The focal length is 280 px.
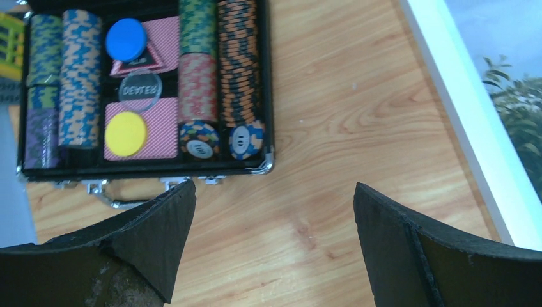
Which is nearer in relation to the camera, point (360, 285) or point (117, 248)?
point (117, 248)

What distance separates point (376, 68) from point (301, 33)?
8.9 centimetres

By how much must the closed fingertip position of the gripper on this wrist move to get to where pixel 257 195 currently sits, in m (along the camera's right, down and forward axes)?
(-0.018, 0.024, 0.146)

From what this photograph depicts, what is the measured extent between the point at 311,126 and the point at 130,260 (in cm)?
23.2

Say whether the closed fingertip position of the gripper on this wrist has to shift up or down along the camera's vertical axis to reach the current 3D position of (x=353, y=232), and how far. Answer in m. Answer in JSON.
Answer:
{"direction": "down", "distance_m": 0.058}

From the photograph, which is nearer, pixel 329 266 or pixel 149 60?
pixel 329 266

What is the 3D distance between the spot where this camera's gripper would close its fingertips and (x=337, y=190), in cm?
14.6

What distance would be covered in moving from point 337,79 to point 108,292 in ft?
0.88

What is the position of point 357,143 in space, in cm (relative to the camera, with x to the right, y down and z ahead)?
(8.3, -1.3, 28.0)

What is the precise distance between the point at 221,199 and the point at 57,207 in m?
0.22

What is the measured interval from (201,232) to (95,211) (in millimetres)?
140

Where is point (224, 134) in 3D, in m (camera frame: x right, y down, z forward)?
(-0.053, -0.022, 0.285)

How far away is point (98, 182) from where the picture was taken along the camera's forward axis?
11.61 inches

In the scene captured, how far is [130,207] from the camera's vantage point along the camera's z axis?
0.32 meters

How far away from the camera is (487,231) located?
0.25 m

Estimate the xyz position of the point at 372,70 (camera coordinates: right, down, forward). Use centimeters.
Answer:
(9.9, -8.8, 28.2)

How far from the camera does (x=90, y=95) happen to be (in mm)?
304

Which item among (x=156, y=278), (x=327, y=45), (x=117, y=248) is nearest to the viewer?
(x=117, y=248)

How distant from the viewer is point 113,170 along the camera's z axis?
28.7 centimetres

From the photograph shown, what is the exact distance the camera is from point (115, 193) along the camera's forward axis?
1.070 ft

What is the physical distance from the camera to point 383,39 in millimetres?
283

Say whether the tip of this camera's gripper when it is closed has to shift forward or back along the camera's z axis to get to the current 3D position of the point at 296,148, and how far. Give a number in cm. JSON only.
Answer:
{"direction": "forward", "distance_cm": 14.2}

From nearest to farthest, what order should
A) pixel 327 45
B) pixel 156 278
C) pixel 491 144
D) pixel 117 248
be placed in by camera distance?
pixel 117 248 < pixel 156 278 < pixel 491 144 < pixel 327 45

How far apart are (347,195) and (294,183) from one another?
0.05 metres

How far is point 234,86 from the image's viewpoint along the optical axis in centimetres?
26.8

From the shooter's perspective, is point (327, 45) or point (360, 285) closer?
point (360, 285)

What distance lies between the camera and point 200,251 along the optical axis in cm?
30.3
